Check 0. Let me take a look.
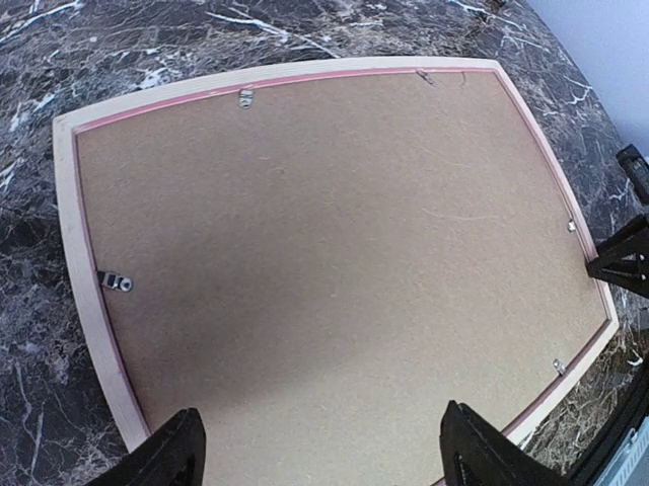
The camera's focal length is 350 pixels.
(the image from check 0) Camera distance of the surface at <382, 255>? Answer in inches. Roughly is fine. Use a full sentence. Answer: The estimated depth of the surface at <382, 255> from the camera is 9 inches.
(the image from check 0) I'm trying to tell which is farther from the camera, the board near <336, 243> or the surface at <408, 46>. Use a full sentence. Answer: Of the pair the board near <336, 243> and the surface at <408, 46>, the one farther out is the surface at <408, 46>.
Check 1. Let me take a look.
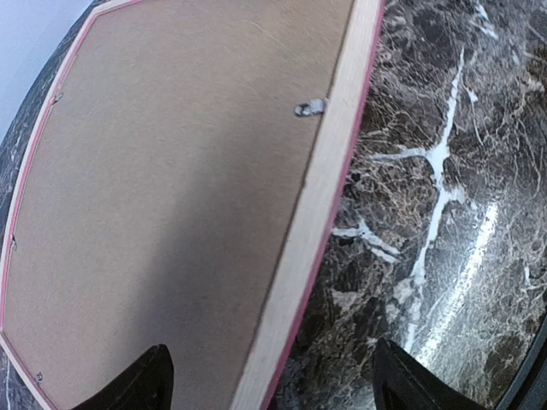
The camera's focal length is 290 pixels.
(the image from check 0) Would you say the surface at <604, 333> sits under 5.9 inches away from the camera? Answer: No
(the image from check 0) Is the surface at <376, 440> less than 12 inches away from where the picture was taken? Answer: Yes
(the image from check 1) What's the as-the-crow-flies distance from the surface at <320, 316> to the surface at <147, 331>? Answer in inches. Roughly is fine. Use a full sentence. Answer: The surface at <147, 331> lies at a distance from the surface at <320, 316> of about 5 inches.
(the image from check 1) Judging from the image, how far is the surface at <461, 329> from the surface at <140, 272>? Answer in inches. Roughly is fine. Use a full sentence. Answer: Between the surface at <461, 329> and the surface at <140, 272>, the distance is 8 inches.
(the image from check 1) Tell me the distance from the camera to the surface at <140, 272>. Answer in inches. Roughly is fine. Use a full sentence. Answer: In camera coordinates, the surface at <140, 272> has a depth of 7 inches.
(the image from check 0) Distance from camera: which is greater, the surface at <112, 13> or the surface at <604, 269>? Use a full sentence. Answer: When the surface at <112, 13> and the surface at <604, 269> are compared by camera distance, the farther is the surface at <604, 269>.
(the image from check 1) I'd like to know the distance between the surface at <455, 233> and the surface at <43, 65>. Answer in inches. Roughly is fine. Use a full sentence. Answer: As the crow flies, the surface at <455, 233> to the surface at <43, 65> is 25 inches.
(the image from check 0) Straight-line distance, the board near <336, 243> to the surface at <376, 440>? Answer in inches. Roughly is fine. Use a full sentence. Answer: Going straight from the board near <336, 243> to the surface at <376, 440> covers 5 inches.
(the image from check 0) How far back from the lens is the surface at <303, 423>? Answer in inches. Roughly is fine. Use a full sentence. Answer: The picture puts the surface at <303, 423> at a depth of 7 inches.
